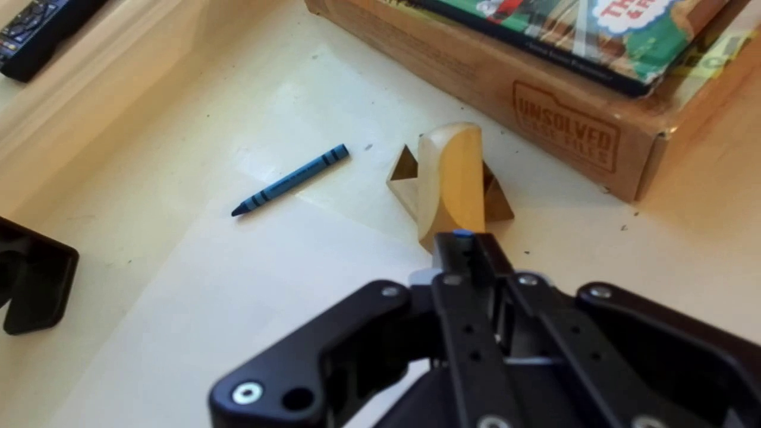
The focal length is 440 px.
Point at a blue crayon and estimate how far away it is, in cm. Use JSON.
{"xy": [310, 170], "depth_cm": 27.6}
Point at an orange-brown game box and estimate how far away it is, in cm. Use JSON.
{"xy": [614, 134], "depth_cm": 18.1}
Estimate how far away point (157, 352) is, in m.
0.256
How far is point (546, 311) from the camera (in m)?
0.108
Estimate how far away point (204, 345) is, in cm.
24.8
